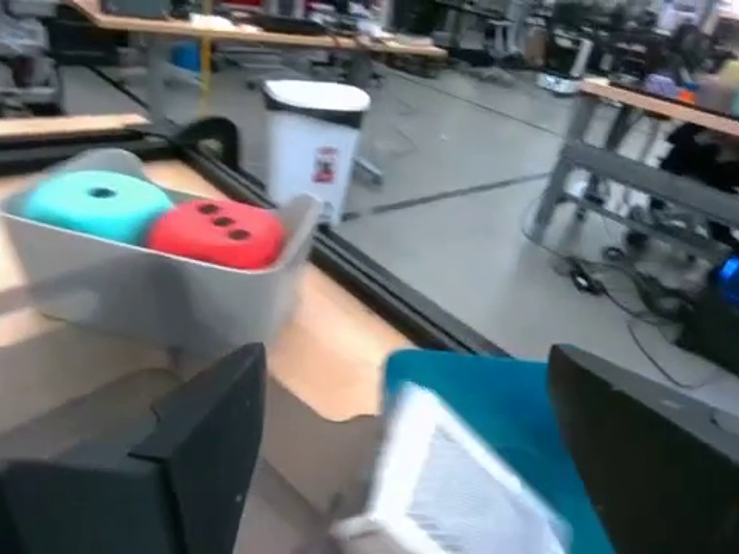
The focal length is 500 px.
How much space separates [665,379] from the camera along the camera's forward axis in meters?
1.825

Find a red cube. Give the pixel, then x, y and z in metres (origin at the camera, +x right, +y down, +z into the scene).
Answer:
[216,231], at (-0.100, -0.030, 0.324)

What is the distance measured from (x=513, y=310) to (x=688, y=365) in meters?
0.690

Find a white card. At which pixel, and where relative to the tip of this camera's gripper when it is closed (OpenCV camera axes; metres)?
[439, 460], offset (0.023, 0.067, 0.124)

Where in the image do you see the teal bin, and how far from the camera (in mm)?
(516,402), 301 mm

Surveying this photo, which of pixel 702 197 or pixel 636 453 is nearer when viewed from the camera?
pixel 636 453

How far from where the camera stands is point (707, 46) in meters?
2.343

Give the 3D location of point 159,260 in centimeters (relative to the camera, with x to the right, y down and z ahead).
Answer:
(-12.3, -0.9, 29.0)

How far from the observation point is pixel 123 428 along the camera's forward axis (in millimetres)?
67

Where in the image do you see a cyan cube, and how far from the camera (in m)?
(100, 200), 0.333 m

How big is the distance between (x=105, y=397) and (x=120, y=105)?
10.701ft

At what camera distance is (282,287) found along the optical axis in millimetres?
337

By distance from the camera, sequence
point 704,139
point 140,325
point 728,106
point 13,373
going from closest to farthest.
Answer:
point 13,373
point 140,325
point 728,106
point 704,139

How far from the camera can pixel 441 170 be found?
11.163 ft

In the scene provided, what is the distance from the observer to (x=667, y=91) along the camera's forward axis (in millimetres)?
2110

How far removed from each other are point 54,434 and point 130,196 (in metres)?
0.161

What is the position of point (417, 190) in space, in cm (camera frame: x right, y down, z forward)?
(28.9, -52.2, 299.8)

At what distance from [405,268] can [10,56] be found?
1.680 m

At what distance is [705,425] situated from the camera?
6.9 cm

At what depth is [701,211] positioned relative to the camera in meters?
2.060

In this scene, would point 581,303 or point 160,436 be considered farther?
point 581,303
